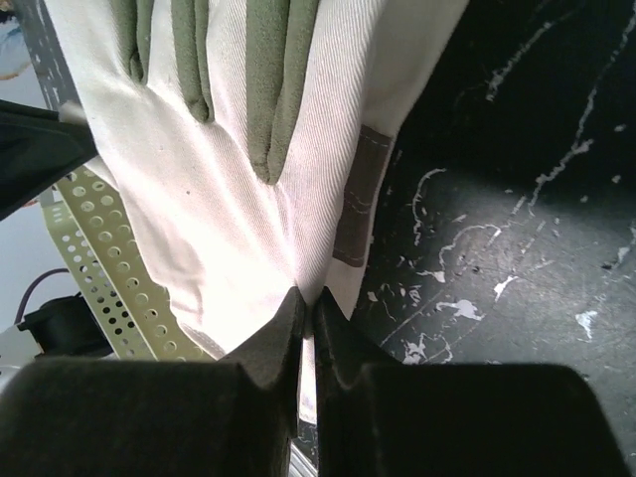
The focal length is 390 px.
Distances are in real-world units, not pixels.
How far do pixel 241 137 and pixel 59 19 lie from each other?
9.1cm

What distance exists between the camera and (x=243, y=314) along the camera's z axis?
0.19 m

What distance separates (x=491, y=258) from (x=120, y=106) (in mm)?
164

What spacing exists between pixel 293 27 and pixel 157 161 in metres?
0.09

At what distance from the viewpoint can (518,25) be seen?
4.62 inches

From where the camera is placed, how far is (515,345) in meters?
0.16

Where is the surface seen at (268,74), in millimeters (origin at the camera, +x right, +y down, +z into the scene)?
(-15, -50, 114)

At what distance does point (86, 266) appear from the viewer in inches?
18.70

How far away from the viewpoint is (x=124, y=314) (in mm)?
481

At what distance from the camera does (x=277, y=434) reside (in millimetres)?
54

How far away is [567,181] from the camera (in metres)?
0.12

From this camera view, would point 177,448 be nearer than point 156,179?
Yes

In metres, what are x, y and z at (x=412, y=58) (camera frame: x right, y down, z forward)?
(0.033, -0.064, 0.134)

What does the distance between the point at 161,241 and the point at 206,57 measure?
0.346 ft

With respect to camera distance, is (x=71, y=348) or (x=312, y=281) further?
(x=71, y=348)

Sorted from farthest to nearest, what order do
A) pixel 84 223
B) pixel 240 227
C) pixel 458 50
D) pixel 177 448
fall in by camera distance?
1. pixel 84 223
2. pixel 240 227
3. pixel 458 50
4. pixel 177 448

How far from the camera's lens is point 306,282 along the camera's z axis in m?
0.13

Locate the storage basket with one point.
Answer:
[109, 288]
